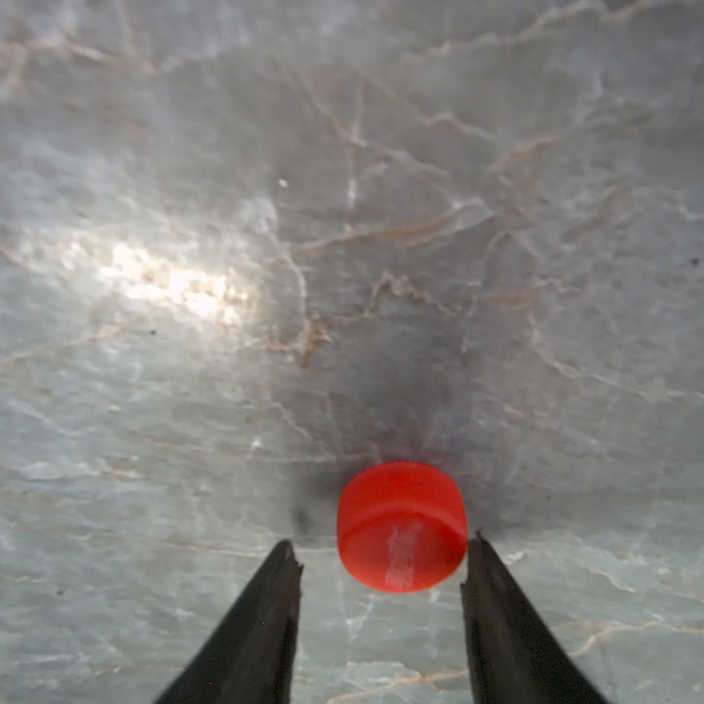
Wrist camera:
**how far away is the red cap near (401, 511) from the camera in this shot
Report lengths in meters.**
The depth is 0.079m.

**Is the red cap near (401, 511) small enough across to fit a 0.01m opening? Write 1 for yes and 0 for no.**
0

